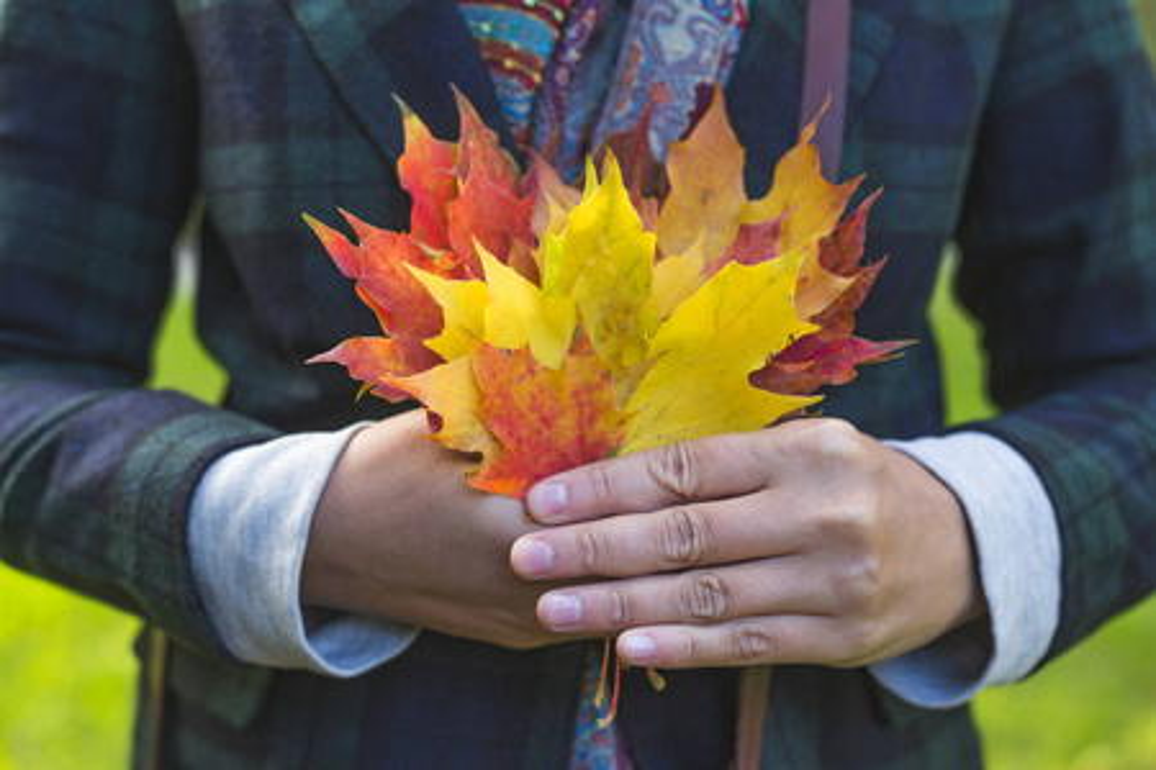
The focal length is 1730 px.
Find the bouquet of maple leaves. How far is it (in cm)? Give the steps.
Pixel: (604, 296)
Opposite edges: (317, 358), (872, 281)
Span in pixels = sqrt((872 - 317)**2 + (358 - 281)**2) = 560 px
True span ~ 20.0 cm
Depth = focal length * true span / span in pixels = 1730 * 20.0 / 560 = 61.8 cm
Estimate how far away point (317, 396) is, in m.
0.740
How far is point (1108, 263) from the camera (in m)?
0.807
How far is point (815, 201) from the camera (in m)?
0.654
